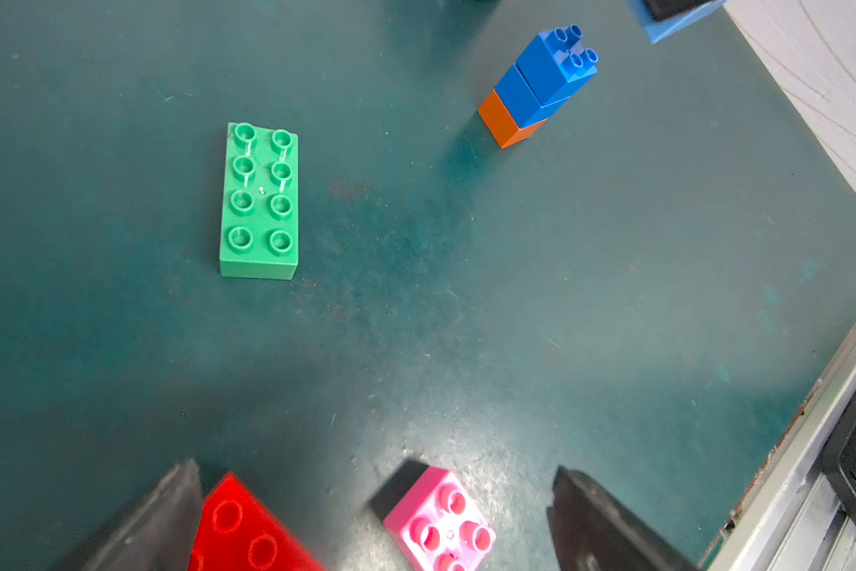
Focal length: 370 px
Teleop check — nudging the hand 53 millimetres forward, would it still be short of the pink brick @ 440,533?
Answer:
No
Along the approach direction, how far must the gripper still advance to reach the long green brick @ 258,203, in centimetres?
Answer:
9.4 centimetres
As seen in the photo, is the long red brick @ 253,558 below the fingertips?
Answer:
Yes
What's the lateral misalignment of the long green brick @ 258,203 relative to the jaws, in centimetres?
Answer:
Left: 5.1 centimetres
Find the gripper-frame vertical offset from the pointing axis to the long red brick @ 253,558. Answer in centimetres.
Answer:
Down: 3.8 centimetres
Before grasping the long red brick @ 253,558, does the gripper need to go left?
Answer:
Yes
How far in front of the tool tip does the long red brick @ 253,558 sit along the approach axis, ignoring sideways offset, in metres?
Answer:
0.006 metres
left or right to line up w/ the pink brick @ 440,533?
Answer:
Right
